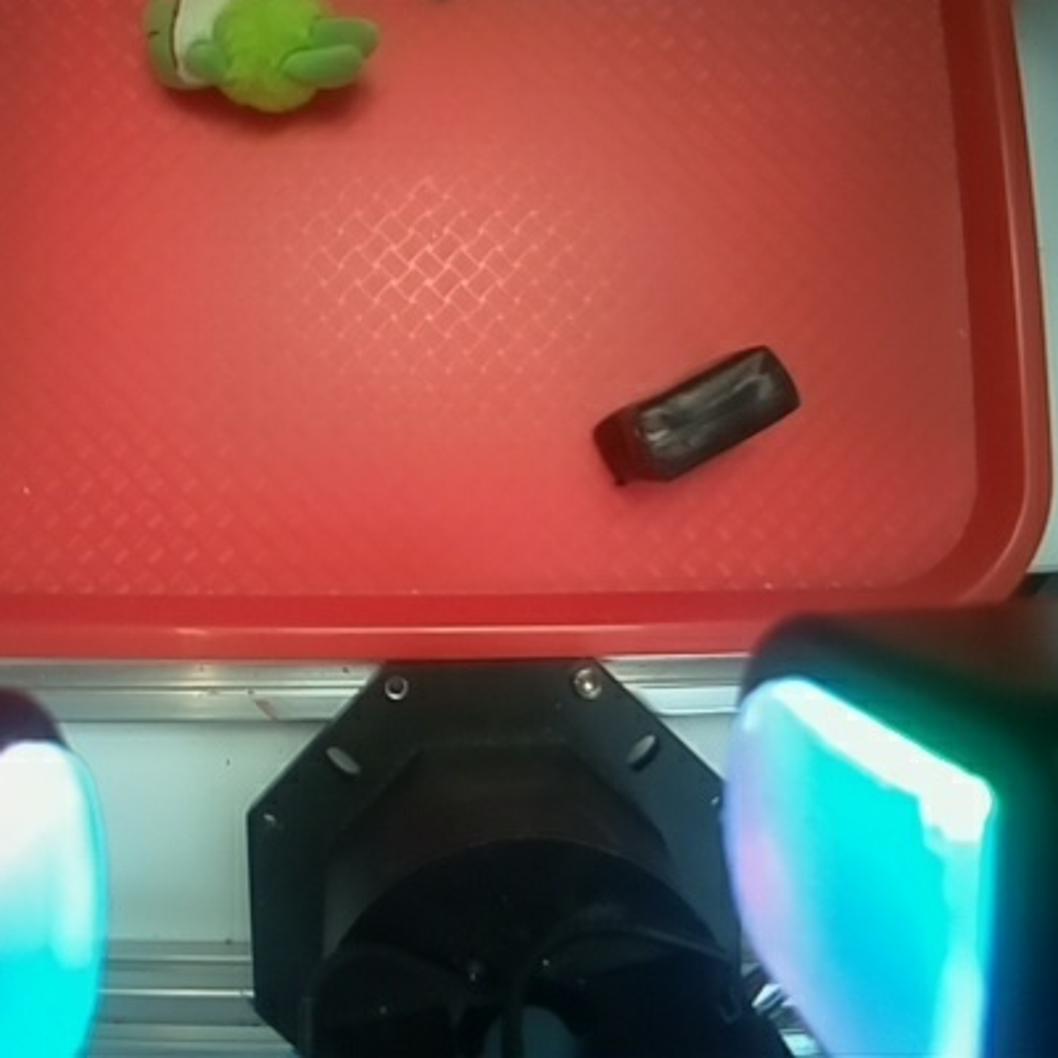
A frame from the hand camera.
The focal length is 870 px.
i wonder if the black box is wider than 0.4 inches
(Y/N)
Y
What is the distance between the camera and the black box? Round it.
10 inches
how far away is the red tray from the camera in this shot
Round it.
11 inches
